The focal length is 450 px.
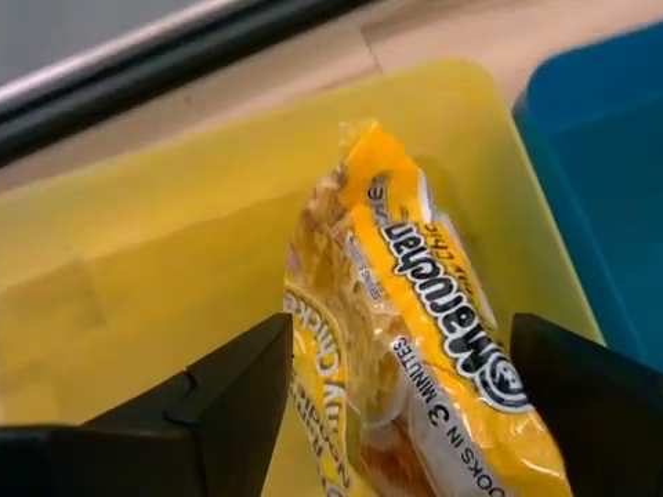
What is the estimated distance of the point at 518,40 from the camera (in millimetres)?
232

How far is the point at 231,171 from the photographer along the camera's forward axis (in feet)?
0.75

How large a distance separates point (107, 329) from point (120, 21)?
0.16 meters

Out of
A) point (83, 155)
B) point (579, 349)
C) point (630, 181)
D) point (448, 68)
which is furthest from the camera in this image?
point (83, 155)

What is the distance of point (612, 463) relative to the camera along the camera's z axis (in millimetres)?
67

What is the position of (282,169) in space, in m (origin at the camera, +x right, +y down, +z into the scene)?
(-0.024, -0.039, 0.223)

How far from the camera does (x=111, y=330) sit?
0.723ft

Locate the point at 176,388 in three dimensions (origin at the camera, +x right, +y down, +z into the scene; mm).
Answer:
(-23, 21, 69)

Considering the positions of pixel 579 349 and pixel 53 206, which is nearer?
pixel 579 349

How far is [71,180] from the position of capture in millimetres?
234

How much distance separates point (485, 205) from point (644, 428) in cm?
15.6

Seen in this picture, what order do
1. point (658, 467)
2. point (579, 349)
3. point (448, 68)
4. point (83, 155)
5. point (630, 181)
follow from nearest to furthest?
point (658, 467) → point (579, 349) → point (448, 68) → point (630, 181) → point (83, 155)

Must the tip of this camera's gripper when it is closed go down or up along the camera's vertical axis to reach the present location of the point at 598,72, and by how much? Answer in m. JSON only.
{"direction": "up", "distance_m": 0.096}

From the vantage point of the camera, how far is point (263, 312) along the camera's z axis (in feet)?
0.71

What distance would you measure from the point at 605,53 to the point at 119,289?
9.37 inches

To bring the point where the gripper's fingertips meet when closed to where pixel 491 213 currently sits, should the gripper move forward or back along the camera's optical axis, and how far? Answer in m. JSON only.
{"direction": "forward", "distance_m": 0.096}

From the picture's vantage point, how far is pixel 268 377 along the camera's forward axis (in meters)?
0.09

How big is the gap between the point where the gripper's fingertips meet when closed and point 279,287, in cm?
11.7

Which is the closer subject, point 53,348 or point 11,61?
point 53,348

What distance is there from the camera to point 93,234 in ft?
0.75

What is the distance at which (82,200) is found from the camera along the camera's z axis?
0.23 metres

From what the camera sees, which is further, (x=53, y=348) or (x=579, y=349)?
(x=53, y=348)

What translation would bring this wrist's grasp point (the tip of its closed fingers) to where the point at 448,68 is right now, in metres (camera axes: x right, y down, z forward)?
(0.026, -0.088, 0.057)

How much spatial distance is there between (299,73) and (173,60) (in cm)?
6.2

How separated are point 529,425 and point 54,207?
9.39 inches

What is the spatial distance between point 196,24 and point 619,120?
0.22 m

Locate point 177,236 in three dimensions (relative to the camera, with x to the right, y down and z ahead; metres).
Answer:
(-0.075, -0.006, 0.226)
